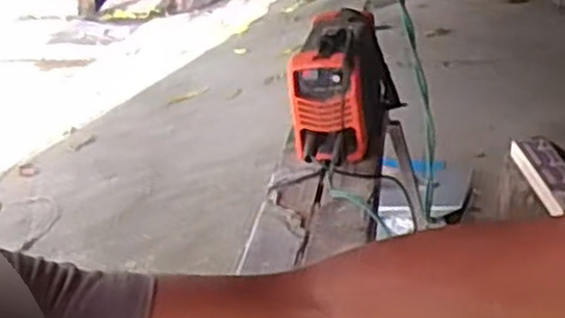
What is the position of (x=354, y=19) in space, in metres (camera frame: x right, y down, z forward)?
(0.117, -0.226, 1.297)

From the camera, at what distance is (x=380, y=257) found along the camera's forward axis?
477 millimetres

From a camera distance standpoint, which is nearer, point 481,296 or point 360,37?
point 481,296

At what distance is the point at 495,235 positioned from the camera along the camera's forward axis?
0.446 metres

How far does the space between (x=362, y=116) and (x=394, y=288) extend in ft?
2.508

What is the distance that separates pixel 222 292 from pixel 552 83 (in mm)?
2522

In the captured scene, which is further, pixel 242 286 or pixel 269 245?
pixel 269 245

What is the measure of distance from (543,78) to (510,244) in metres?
2.548

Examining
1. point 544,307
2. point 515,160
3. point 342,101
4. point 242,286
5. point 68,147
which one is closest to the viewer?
point 544,307

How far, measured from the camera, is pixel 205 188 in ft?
7.067

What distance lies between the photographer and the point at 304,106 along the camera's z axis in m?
1.220

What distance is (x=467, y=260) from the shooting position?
0.452 meters

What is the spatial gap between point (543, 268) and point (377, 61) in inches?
34.59

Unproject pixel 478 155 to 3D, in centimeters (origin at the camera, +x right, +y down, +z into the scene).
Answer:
(53.7, -1.0, 220.7)

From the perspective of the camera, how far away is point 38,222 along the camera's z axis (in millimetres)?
2371

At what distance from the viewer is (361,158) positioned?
124.7 centimetres

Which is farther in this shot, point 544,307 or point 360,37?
point 360,37

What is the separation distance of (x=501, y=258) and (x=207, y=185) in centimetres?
174.9

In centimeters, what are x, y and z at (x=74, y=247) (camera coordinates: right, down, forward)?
(-55.4, 23.6, 217.5)

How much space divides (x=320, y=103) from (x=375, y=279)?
0.759 metres

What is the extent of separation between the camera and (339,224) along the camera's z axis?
1.077 meters

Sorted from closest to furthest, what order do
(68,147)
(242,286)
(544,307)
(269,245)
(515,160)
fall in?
(544,307)
(242,286)
(269,245)
(515,160)
(68,147)

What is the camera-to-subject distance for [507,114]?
8.246 ft
